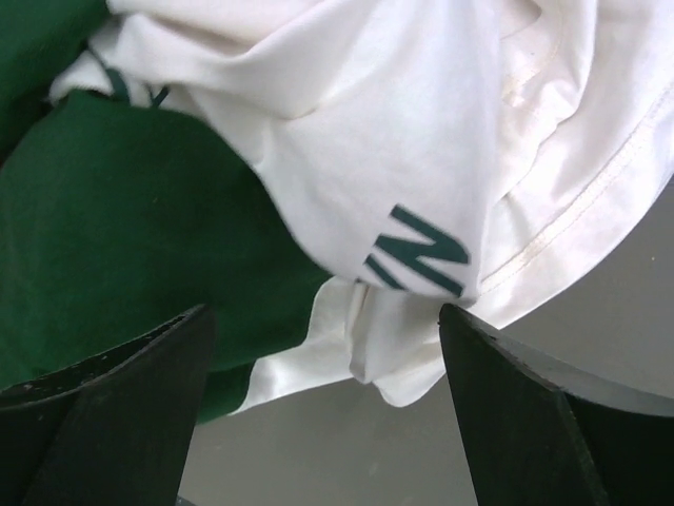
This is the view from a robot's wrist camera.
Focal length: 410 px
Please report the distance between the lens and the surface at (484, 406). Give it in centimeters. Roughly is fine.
About 11 cm from the camera.
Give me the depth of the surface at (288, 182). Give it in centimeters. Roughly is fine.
That's 14 cm.
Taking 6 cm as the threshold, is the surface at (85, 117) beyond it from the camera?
yep
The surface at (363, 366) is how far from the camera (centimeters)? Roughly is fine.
It's roughly 17 cm from the lens.
